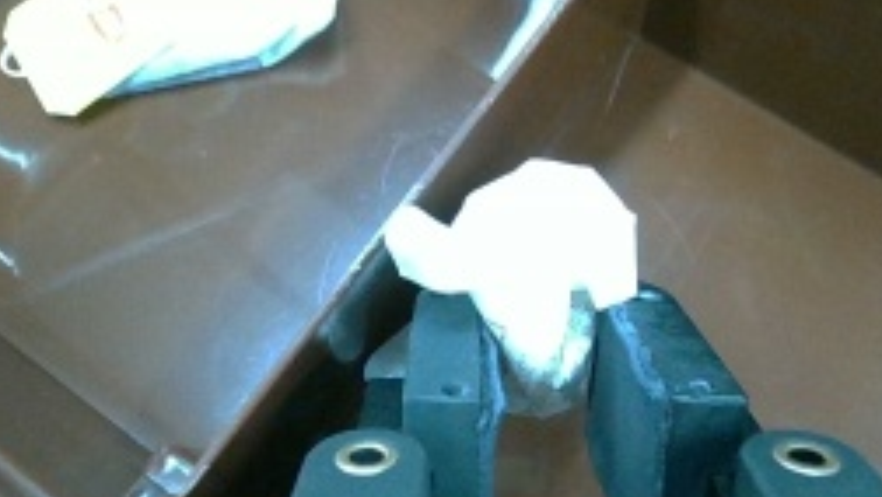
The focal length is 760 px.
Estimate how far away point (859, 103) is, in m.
0.136
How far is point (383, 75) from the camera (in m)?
0.154
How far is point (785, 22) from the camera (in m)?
0.132
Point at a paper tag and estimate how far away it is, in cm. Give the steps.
Pixel: (92, 50)
Endpoints: (28, 75), (123, 4)
Span in the image = √((123 − 28)² + (75 − 4)²) = 119 px
True span ≈ 2.3 cm
Depth = focal length × true span / span in the image = 760 × 2.3 / 119 = 14.7 cm
